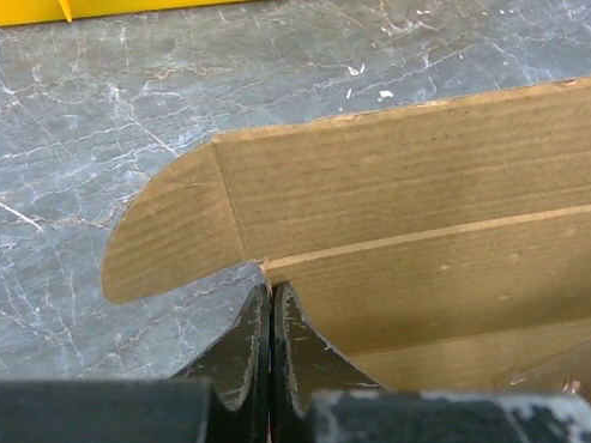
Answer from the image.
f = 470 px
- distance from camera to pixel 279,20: 305mm.
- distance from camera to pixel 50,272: 226mm.
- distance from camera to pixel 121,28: 287mm.
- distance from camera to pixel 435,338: 217mm.
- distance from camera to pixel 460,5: 331mm.
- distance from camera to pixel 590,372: 225mm.
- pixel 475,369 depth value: 220mm.
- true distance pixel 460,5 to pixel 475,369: 247mm.
